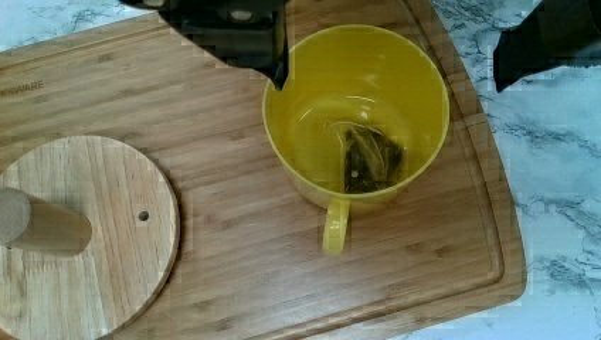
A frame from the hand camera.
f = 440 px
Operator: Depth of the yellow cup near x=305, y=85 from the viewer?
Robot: About 30.7 centimetres from the camera.
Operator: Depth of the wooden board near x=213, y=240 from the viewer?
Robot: About 31.4 centimetres from the camera.
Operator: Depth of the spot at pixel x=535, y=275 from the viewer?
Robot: About 31.7 centimetres from the camera.
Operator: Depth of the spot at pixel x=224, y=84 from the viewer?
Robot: About 35.0 centimetres from the camera.
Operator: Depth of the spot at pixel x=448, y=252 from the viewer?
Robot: About 30.6 centimetres from the camera.
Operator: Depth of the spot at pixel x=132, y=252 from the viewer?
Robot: About 29.0 centimetres from the camera.
